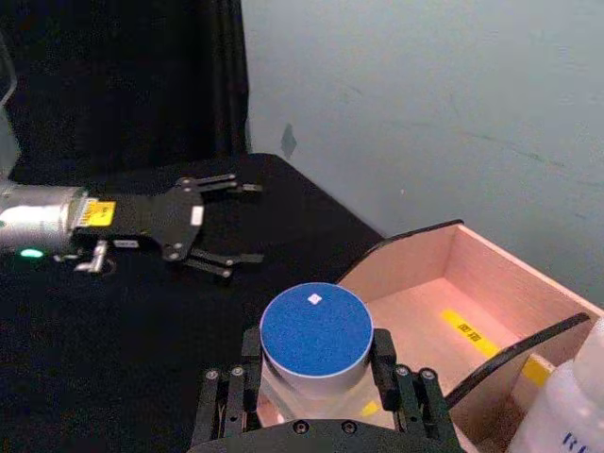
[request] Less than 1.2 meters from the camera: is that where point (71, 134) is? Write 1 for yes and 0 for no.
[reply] 1
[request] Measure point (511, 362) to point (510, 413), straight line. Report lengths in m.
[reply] 0.051
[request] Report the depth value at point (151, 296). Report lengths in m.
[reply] 0.420
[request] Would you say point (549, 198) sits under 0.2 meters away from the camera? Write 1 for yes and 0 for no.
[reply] 0
